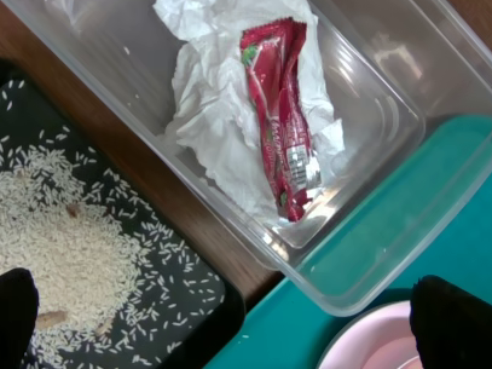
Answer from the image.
For the tool tip to get to the red sauce packet at [271, 41], move it 0.03 m right, 0.02 m up and 0.21 m forward.
To grasp the small pink bowl at [374, 345], the jaws have to slide right.
Moving straight along its axis, the tool tip reaches the level of the small pink bowl at [374, 345] after 0.16 m.
